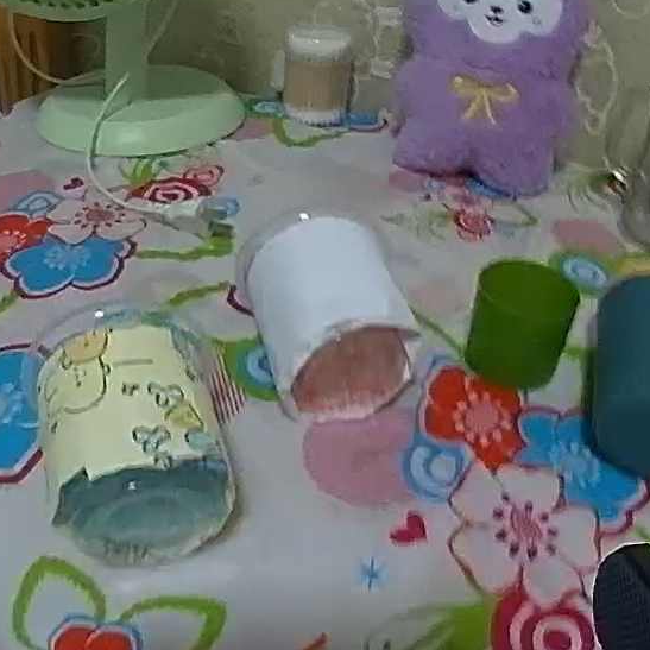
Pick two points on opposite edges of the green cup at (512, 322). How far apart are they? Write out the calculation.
Physical size ~ 4.7 cm
Opposite edges: (472, 315), (568, 333)
Size in pixels = sqrt((568 - 472)**2 + (333 - 315)**2) = 98 px
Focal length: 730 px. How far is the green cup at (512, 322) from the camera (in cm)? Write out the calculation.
Depth = focal length * physical size / size in pixels = 730 * 4.7 / 98 = 35.0 cm
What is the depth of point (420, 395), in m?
0.339
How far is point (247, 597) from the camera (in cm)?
24.9
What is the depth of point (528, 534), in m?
0.277
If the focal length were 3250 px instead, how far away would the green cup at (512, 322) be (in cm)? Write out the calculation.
Depth = focal length * physical size / size in pixels = 3250 * 4.7 / 98 = 155.9 cm
